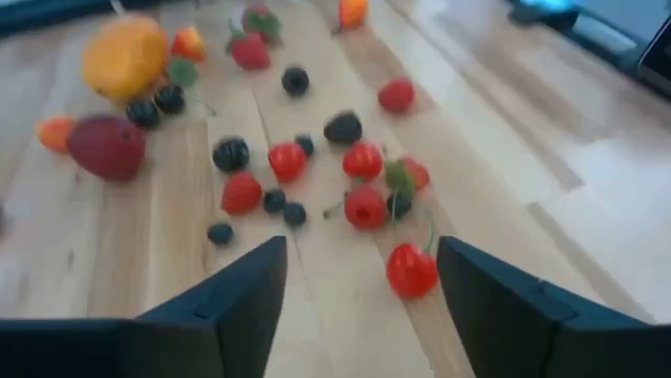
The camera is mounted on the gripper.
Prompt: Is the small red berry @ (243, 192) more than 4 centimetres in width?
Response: no

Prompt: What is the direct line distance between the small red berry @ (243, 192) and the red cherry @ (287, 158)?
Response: around 3.5 centimetres

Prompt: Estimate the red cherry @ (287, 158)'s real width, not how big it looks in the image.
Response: around 2.3 centimetres

